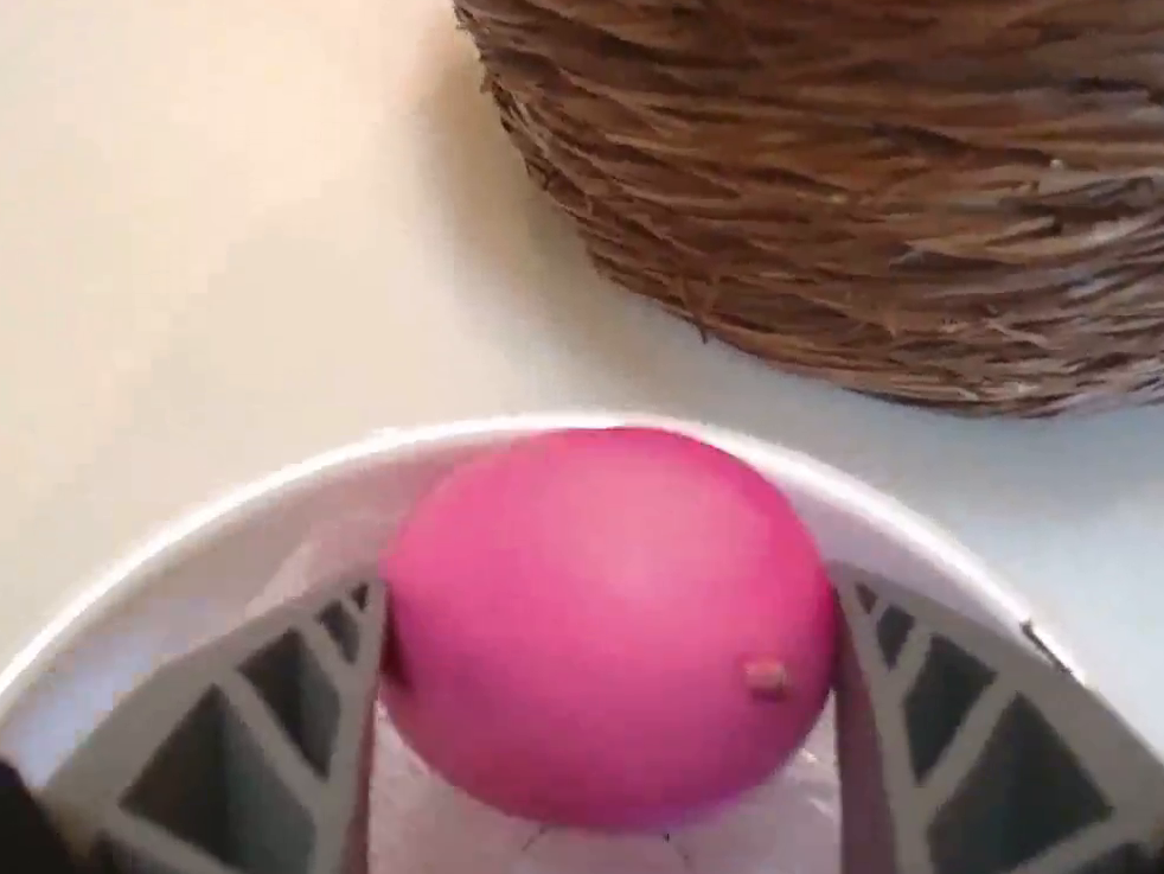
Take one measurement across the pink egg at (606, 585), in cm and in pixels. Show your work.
Real size ≈ 4.1 cm
Endpoints: (603, 429), (613, 834)
Size in the image = √((613 − 603)² + (834 − 429)²) = 405 px
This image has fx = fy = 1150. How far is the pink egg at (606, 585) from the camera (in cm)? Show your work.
Distance from the camera = focal length × real size ÷ size in the image = 1150 × 4.1 ÷ 405 = 11.6 cm
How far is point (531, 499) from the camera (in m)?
0.12
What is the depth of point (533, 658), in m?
0.11
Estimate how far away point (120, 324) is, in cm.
21.9
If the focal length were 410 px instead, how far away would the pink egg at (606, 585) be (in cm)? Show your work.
Distance from the camera = focal length × real size ÷ size in the image = 410 × 4.1 ÷ 405 = 4.2 cm
